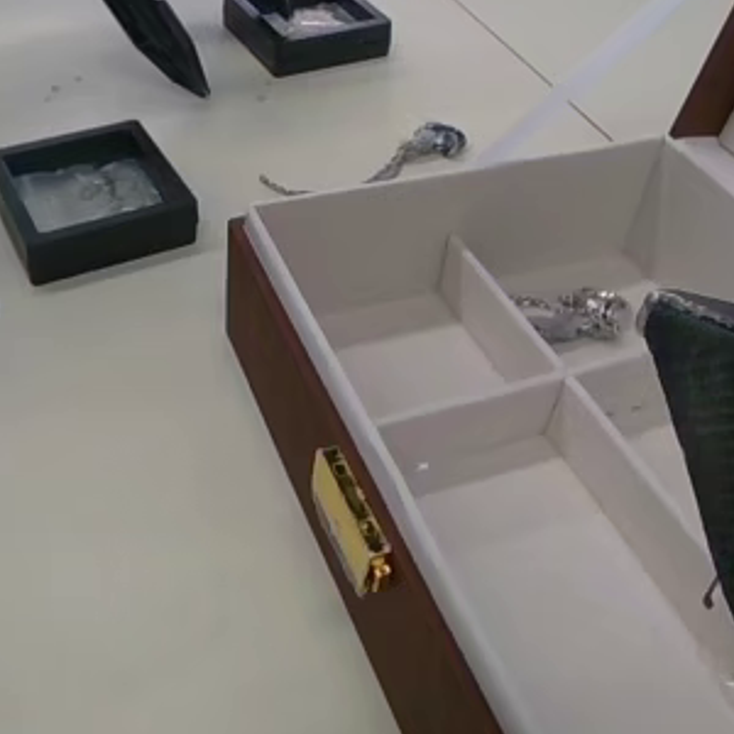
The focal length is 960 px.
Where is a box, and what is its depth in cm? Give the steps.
Location: (94, 245)
Opposite edges: (3, 222), (178, 175)
Apparent size = sqrt((178 - 3)^2 + (222 - 175)^2) = 181 px
True size: about 7.1 cm
Distance from the camera = focal length * true size / apparent size = 960 * 7.1 / 181 = 37.7 cm
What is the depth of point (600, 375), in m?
0.298
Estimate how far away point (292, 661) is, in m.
0.250
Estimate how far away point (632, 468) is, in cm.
26.8
